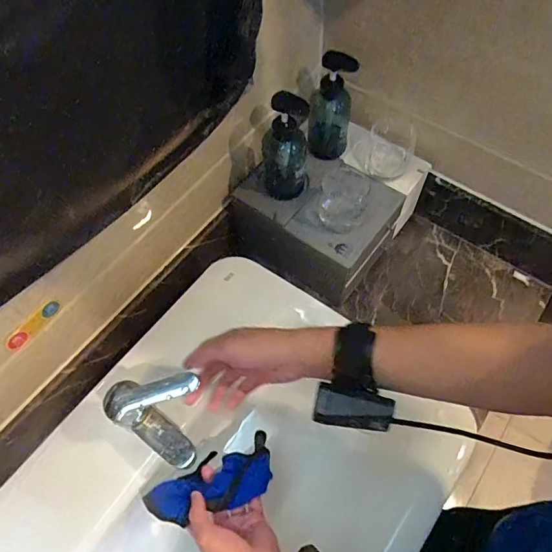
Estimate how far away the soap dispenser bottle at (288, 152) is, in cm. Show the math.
Opposite edges: (286, 91), (284, 200)
Actual size: about 15.8 cm
Size in the image = sqrt((286 - 284)^2 + (200 - 91)^2) = 109 px
Focal length: about 460 px
Distance from the camera = focal length * actual size / size in the image = 460 * 15.8 / 109 = 66.7 cm
